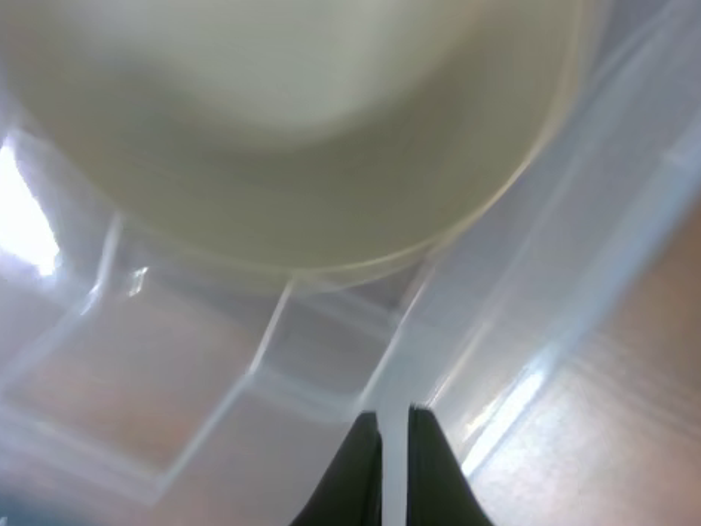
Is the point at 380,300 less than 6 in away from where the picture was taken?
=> No
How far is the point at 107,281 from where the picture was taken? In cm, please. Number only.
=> 30.2
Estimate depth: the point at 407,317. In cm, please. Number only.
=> 27.6
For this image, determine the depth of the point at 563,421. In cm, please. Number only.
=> 28.3
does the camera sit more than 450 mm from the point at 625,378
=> No
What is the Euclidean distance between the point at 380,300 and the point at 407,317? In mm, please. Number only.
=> 18
